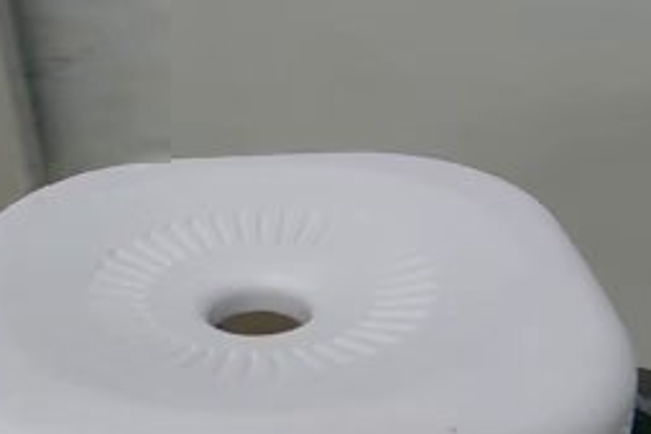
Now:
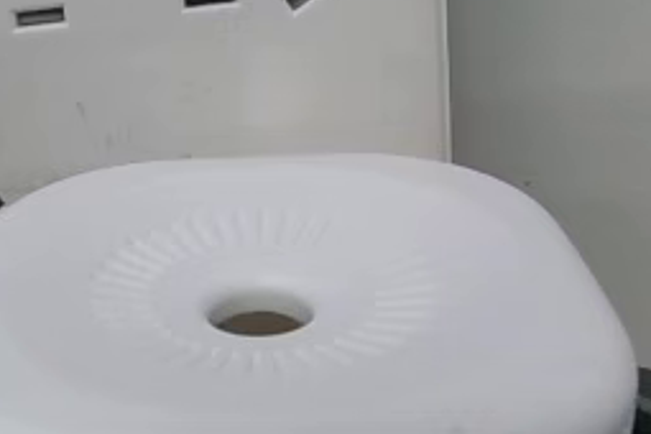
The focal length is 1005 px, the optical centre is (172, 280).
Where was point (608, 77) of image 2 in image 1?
out of view
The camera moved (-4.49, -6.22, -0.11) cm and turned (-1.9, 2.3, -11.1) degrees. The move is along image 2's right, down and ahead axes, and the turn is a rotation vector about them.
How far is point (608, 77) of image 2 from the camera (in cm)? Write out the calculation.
In image 1: out of view, so can't triangulate
Estimated depth ≈ 17.5 cm
